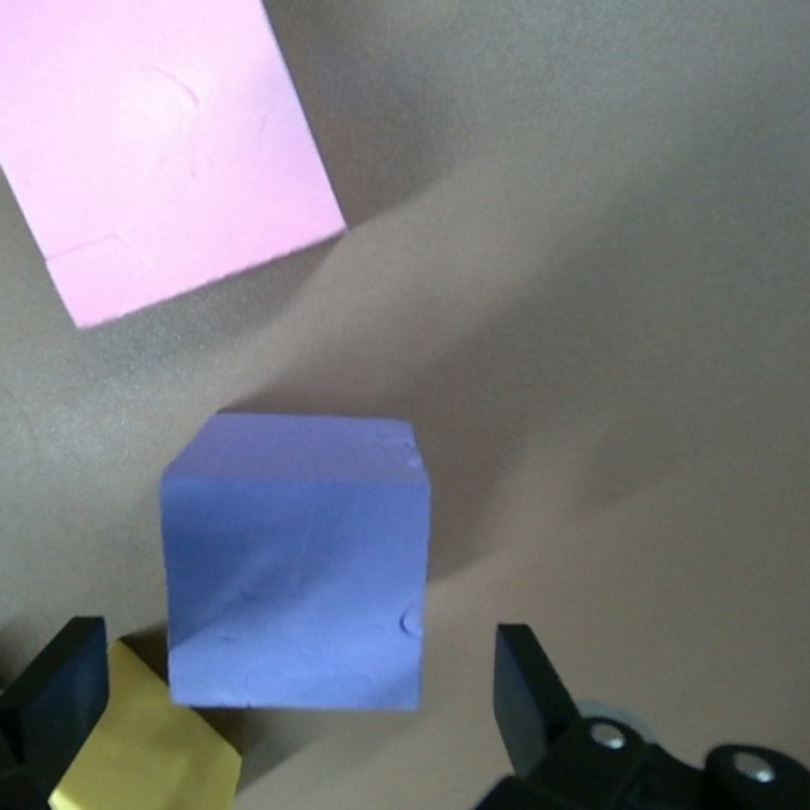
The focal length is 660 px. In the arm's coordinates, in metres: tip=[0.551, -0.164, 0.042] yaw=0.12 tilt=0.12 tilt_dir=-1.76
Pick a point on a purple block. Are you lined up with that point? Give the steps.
Purple block: pixel (295, 563)
Going straight down, the gripper lands at: (301, 657)
Gap right in the image ≈ 0.000 m
Gap up in the image ≈ 0.029 m
Image right, in the arm's axes = (cos(yaw), sin(yaw)) = (cos(0.12), sin(0.12)) = (0.993, 0.120)
Image up, in the arm's axes = (-sin(yaw), cos(yaw)) = (-0.120, 0.993)
Move = gap right · image right + gap up · image up = 0.000 · (0.993, 0.120) + 0.029 · (-0.120, 0.993) = (-0.003, 0.029) m
Target = tip + move = (0.551, -0.164) + (-0.003, 0.029) = (0.548, -0.135) m
Distance to move = √((-0.003)² + 0.029²) = 0.029 m
Lined up (within 0.02 m)? 0.029 ≥ 0.02, so no
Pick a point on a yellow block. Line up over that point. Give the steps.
Yellow block: pixel (142, 749)
Going straight down, the gripper lands at: (301, 657)
Gap right in the image ≈ -0.052 m
Gap up in the image ≈ -0.046 m
Image right, in the arm's axes = (cos(yaw), sin(yaw)) = (cos(0.12), sin(0.12)) = (0.993, 0.120)
Image up, in the arm's axes = (-sin(yaw), cos(yaw)) = (-0.120, 0.993)
Move = gap right · image right + gap up · image up = -0.052 · (0.993, 0.120) + (-0.046) · (-0.120, 0.993) = (-0.046, -0.052) m
Target = tip + move = (0.551, -0.164) + (-0.046, -0.052) = (0.505, -0.216) m
Distance to move = √((-0.046)² + (-0.052)²) = 0.069 m
Lined up before the move (within 0.02 m)? 0.069 ≥ 0.02, so no
